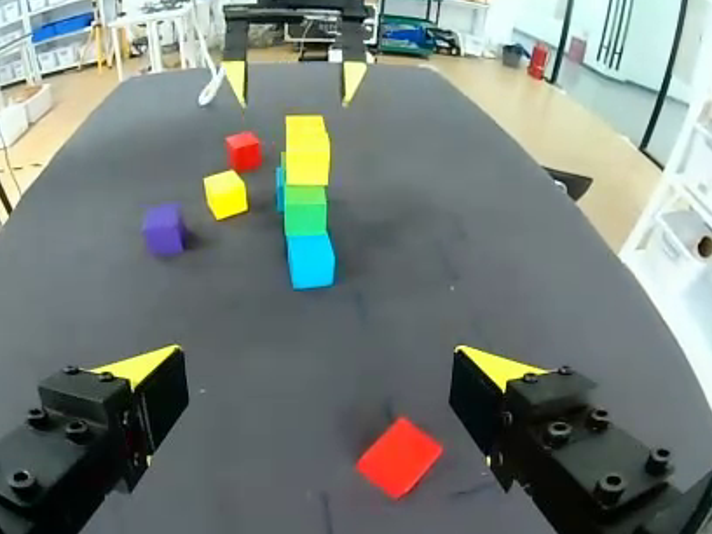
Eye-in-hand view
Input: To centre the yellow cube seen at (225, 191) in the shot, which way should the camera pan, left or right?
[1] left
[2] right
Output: [1] left
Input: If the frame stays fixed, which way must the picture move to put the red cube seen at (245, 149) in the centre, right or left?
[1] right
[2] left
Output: [1] right
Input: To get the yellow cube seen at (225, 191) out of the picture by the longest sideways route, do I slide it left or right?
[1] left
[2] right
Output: [2] right
